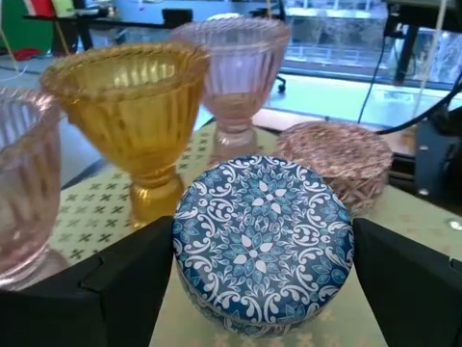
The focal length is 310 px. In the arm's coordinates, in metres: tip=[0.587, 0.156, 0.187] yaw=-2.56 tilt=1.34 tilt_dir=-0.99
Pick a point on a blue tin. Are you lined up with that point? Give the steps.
Blue tin: pixel (261, 240)
Where the gripper would land if lowered vertically: (261, 231)
Error right in the image ~ -0.001 m
Error up in the image ~ -0.010 m
Image right, in the arm's axes = (cos(yaw), sin(yaw)) = (cos(-2.56), sin(-2.56)) = (-0.836, -0.549)
Image up, in the arm's axes = (-sin(yaw), cos(yaw)) = (0.549, -0.836)
Move = error right * image right + error up * image up = -0.001 * (-0.836, -0.549) + (-0.010) * (0.549, -0.836) = (-0.005, 0.009) m
New position = tip + move = (0.587, 0.156) + (-0.005, 0.009) = (0.582, 0.165) m
Length of the move = sqrt((-0.005)**2 + 0.009**2) = 0.010 m
Lined up (within 0.02 m)? 0.010 < 0.02, so yes
